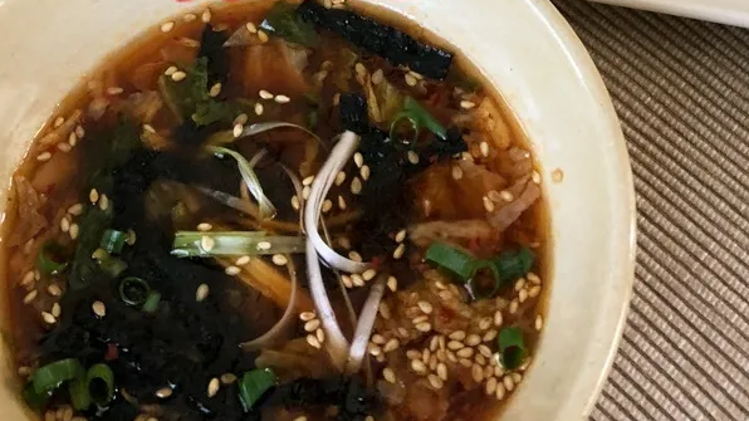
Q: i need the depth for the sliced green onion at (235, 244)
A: Relative to the camera, the sliced green onion at (235, 244) sits at a depth of 12.7in.
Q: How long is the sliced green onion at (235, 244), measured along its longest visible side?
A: Physically, the sliced green onion at (235, 244) is about 1.0in in length.
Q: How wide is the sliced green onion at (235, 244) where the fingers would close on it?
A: The real width of the sliced green onion at (235, 244) is roughly 0.2in.
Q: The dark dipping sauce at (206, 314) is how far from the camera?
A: Along the camera's viewing axis, the dark dipping sauce at (206, 314) is 12.6in out.
